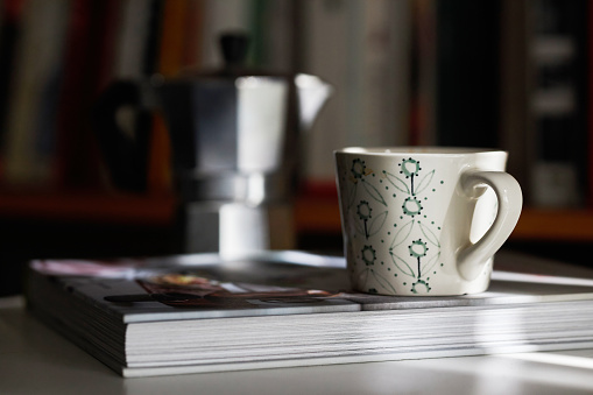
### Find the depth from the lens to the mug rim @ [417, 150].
Approximately 77.5 centimeters.

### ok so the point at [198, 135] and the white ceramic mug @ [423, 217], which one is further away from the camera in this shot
The point at [198, 135] is farther.

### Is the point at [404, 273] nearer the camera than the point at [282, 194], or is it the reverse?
the point at [404, 273]

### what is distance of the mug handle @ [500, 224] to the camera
Looks like 66.7 centimeters.

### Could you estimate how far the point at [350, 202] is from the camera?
69.7 centimeters, roughly.

